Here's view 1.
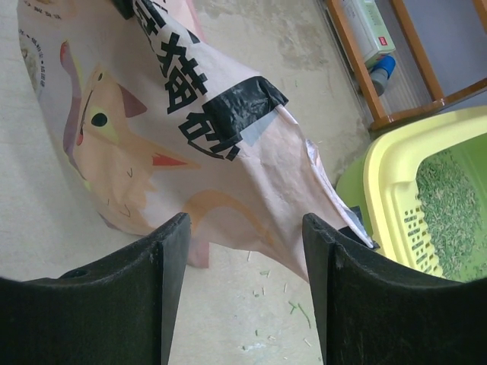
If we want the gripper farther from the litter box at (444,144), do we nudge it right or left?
Left.
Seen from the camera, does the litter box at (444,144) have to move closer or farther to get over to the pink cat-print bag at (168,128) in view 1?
Closer.
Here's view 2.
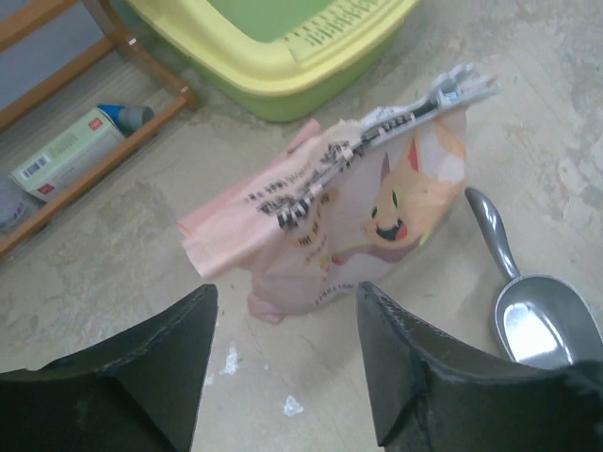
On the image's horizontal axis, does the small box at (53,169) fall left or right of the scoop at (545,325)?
Left.
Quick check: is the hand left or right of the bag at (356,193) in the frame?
Left.
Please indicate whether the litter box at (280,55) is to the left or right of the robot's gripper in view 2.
Left.
